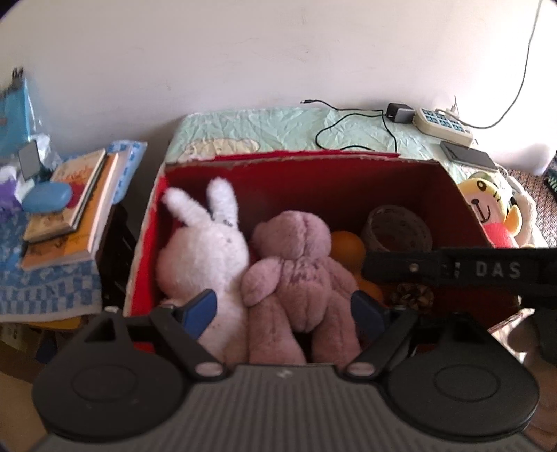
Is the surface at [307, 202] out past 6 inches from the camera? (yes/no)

Yes.

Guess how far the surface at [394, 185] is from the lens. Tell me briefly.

The surface at [394, 185] sits 10.7 inches from the camera.

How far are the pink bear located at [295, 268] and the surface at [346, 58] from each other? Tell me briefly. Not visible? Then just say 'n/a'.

The pink bear located at [295, 268] and the surface at [346, 58] are 20.8 inches apart.

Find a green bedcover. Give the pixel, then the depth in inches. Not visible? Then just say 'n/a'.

[278, 122], 20.6 inches

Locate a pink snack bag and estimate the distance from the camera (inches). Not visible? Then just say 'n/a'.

n/a

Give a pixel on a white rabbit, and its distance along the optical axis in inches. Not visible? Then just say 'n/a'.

[202, 254], 7.0 inches

